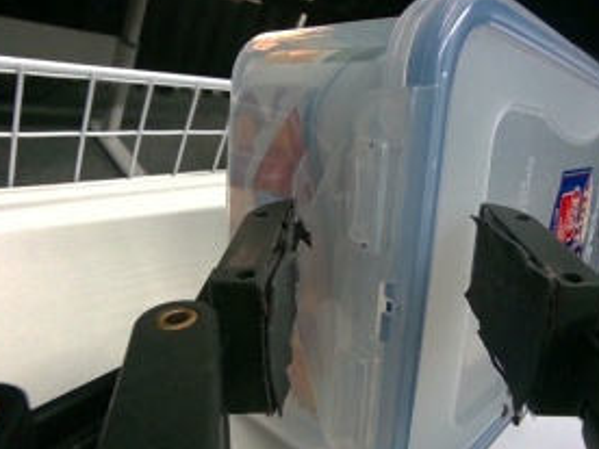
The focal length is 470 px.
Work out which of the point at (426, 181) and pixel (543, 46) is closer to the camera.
the point at (426, 181)
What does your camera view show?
A clear plastic storage container with a blue-edged lid stands between two black gripper fingers, with a white wire rack behind it on the left.
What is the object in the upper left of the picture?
It is a white wire grid, like the side of a rack or basket.
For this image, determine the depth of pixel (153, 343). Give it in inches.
2.6 inches
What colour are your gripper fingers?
They are black.
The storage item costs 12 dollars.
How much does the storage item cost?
12 dollars
